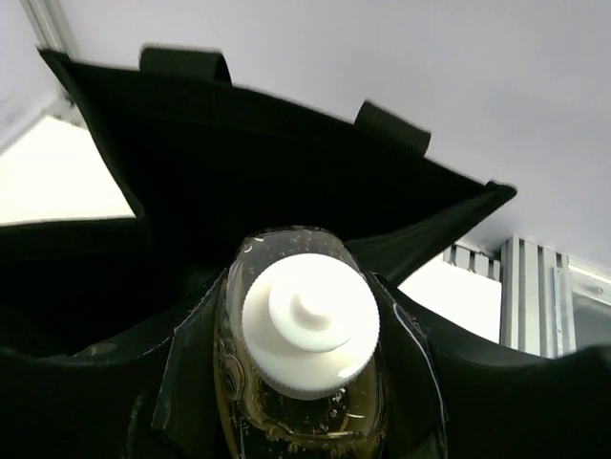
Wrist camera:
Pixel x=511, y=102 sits 40.5cm from the camera.
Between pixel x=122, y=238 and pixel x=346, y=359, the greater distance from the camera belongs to pixel x=122, y=238.
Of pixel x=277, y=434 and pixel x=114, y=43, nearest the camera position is pixel x=277, y=434.
